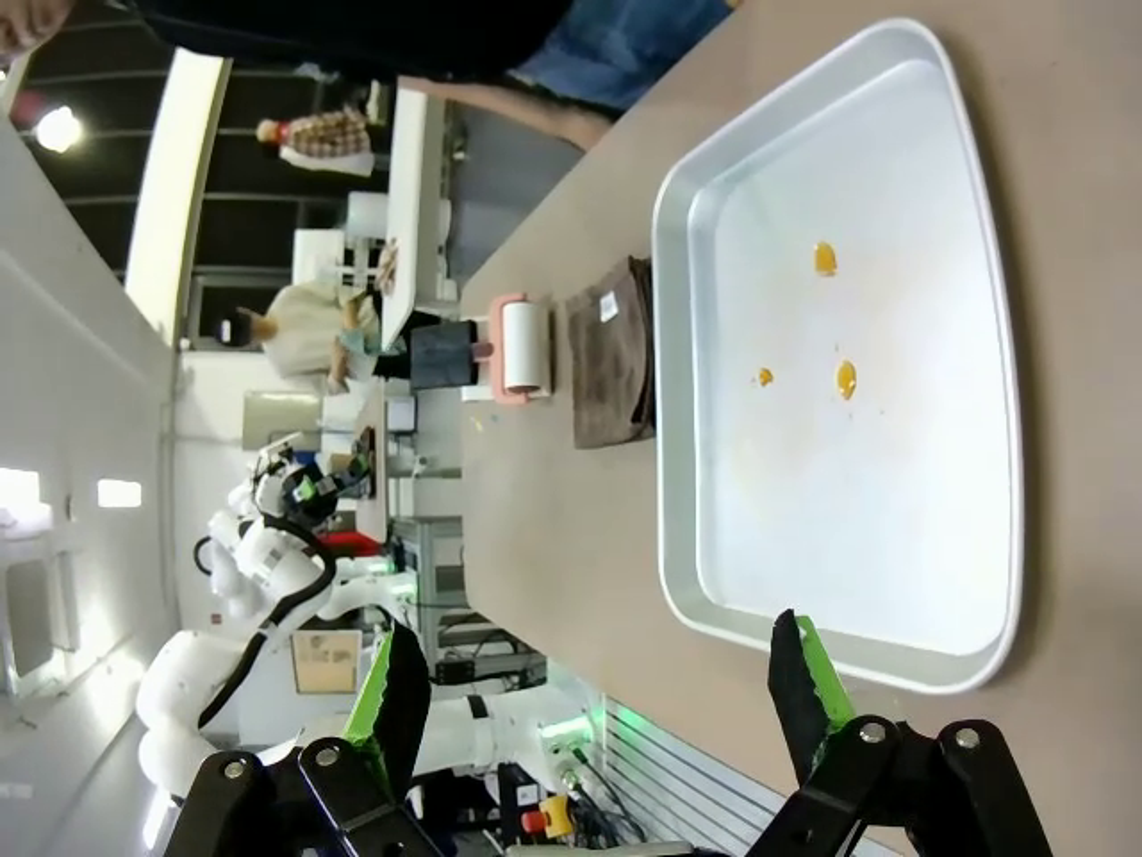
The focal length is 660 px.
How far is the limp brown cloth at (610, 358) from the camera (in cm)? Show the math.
True span: about 16.2 cm
Edges: (608, 276), (613, 444)
Span in the image = sqrt((613 - 608)^2 + (444 - 276)^2) = 168 px
Distance = focal length * true span / span in the image = 660 * 16.2 / 168 = 63.6 cm
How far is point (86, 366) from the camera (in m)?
2.997
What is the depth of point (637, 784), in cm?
84.3
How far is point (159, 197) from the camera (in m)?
4.553
